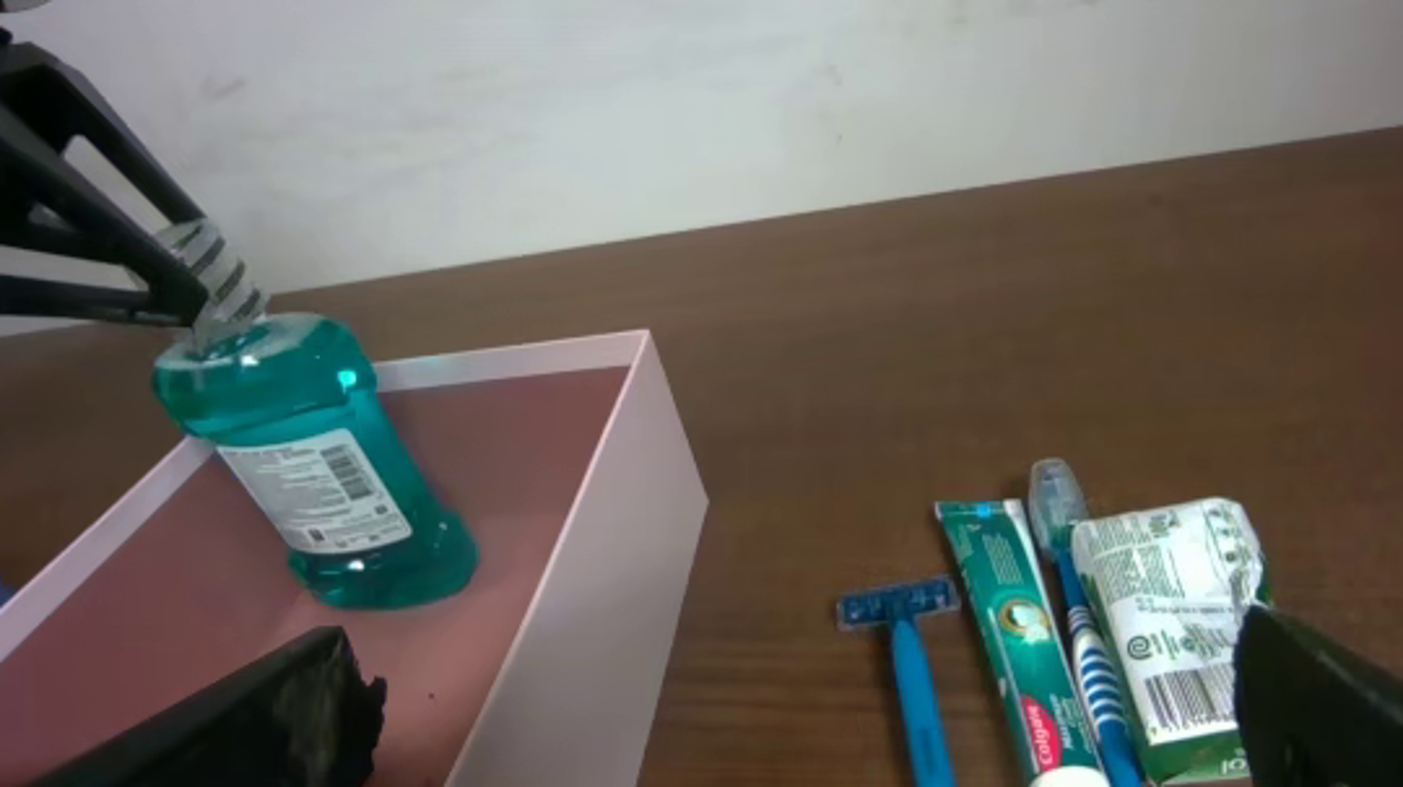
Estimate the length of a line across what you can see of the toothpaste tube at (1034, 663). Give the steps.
Actual span ~ 2.1 cm
Opposite edges: (997, 676), (1063, 654)
Span in the image = sqrt((1063 - 997)**2 + (676 - 654)**2) = 70 px
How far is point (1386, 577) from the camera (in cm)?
27.4
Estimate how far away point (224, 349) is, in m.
0.29
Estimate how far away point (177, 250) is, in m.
0.28
